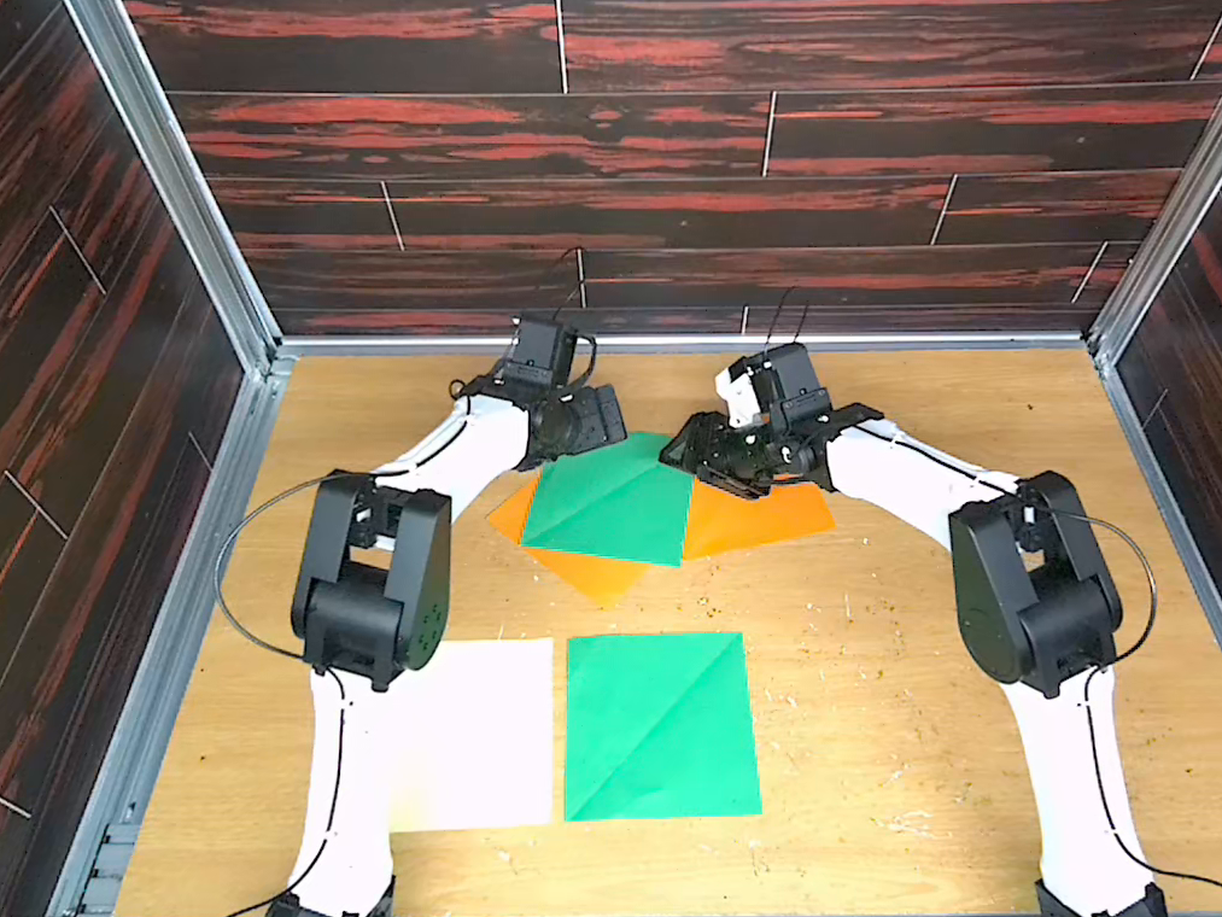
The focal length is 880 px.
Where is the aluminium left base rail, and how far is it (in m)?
(91, 888), 0.822 m
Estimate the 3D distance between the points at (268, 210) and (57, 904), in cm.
76.8
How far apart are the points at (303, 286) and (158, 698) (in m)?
0.543
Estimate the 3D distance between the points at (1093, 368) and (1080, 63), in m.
0.444
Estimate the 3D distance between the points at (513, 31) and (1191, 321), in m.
0.863
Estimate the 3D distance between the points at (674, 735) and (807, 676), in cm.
15.4
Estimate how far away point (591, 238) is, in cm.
112.1
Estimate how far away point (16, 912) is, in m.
0.785
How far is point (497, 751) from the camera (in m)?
0.877
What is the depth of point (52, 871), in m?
0.842
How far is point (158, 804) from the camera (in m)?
0.855
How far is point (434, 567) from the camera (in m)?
0.611
